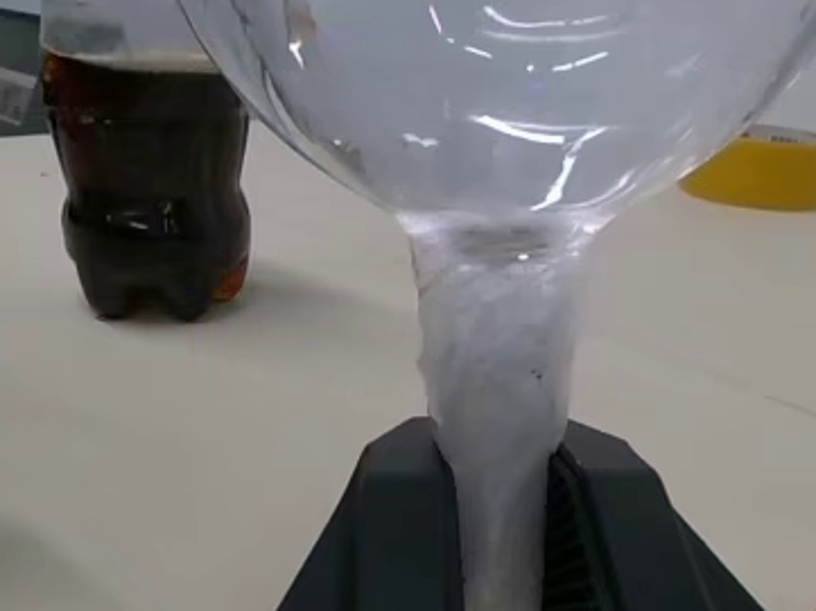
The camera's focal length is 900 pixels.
- longest extent of the dark brown drink: 7.7 centimeters
- the dark brown drink width estimate: 5.5 centimeters
- viewer distance to the dark brown drink: 27.9 centimeters
- range to the stem: 8.1 centimeters
- spatial distance the dark brown drink @ (148,134) to the stem @ (496,286): 22.4 centimeters
